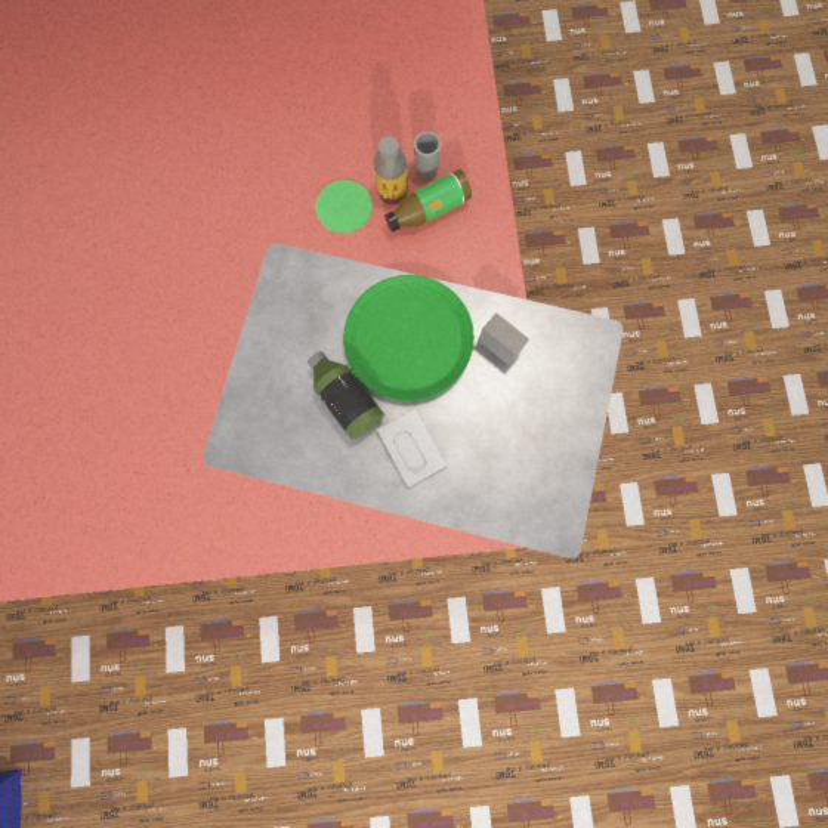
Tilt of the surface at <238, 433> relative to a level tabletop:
0 deg
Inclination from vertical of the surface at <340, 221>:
90 deg
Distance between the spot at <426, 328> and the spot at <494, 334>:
0.121 metres
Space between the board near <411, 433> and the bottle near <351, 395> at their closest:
0.008 metres
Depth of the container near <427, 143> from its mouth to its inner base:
0.059 metres
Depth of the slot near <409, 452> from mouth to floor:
0.007 metres
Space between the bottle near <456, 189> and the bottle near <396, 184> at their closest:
0.013 metres
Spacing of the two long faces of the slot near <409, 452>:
0.032 metres
